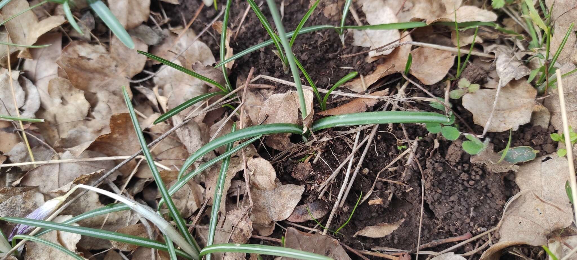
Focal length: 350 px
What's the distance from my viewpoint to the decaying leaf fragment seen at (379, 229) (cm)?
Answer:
24.9
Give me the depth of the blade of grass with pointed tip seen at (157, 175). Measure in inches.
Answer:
9.4
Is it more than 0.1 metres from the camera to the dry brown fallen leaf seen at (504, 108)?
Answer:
yes
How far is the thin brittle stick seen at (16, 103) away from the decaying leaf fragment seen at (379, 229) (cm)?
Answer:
32.3
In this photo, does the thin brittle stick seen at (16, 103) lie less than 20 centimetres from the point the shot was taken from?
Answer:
no
